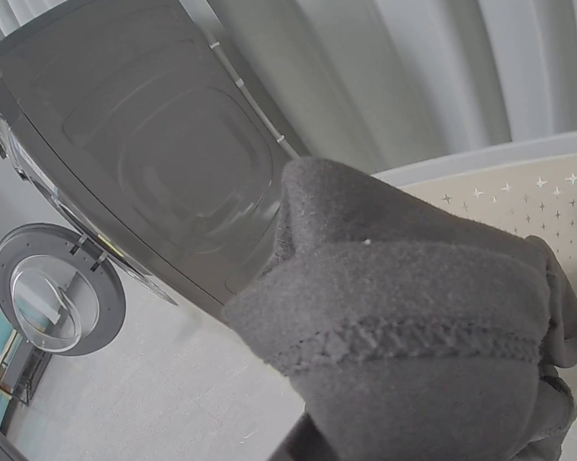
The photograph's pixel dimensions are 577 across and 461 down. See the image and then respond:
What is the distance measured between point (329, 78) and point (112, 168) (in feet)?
1.668

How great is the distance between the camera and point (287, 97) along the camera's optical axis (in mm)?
722

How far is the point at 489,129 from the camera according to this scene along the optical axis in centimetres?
51.7

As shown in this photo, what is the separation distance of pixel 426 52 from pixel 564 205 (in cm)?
43.0

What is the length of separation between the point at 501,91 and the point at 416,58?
21.3 centimetres

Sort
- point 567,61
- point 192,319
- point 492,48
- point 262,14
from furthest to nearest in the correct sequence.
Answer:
point 192,319 → point 262,14 → point 492,48 → point 567,61

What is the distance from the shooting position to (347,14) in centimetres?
50.8

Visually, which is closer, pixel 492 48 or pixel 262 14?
pixel 492 48

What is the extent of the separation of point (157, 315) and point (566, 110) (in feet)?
5.617

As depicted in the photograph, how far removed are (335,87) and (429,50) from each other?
0.246 meters

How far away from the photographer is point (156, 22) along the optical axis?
46.1cm

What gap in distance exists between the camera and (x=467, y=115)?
0.507 metres

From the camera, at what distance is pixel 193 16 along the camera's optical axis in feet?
1.715

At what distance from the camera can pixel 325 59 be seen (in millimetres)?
586

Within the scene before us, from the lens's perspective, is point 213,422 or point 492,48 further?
point 213,422

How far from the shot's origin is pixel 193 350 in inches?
40.19

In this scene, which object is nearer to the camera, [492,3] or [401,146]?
[492,3]

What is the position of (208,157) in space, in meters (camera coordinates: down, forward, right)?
(-0.135, 0.548, -0.157)

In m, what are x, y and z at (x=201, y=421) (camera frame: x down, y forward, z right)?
(0.550, 0.775, -0.280)

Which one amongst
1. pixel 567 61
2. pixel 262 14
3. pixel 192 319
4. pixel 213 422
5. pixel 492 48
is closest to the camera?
pixel 567 61

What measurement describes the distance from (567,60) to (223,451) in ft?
3.919

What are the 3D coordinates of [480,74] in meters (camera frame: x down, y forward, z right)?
(-0.331, 0.448, 0.382)

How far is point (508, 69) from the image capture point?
0.411 m
